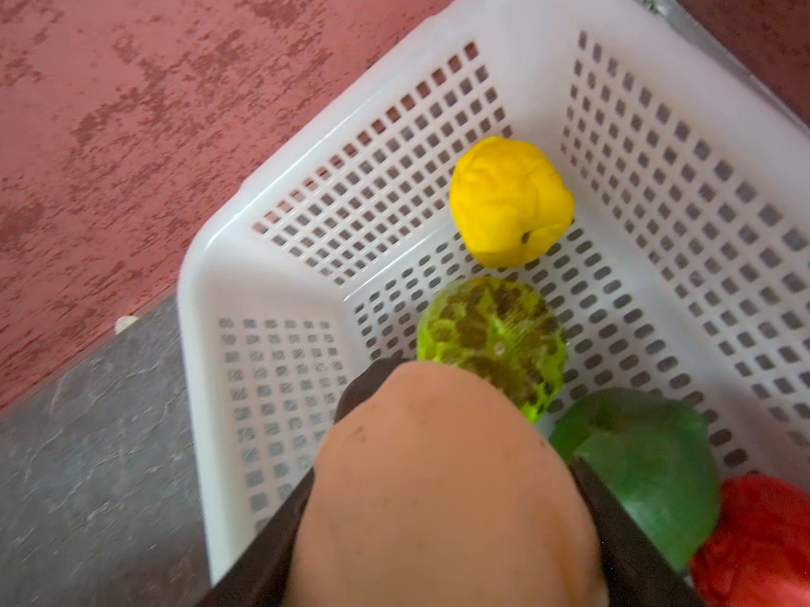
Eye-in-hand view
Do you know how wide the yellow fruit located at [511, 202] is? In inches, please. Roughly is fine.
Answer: 2
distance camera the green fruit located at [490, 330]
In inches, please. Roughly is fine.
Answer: 7
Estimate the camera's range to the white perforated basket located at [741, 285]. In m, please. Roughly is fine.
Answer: 0.15
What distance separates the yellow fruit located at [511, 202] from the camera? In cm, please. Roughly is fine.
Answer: 18
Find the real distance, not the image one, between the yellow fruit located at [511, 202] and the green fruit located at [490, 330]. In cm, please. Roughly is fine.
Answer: 6
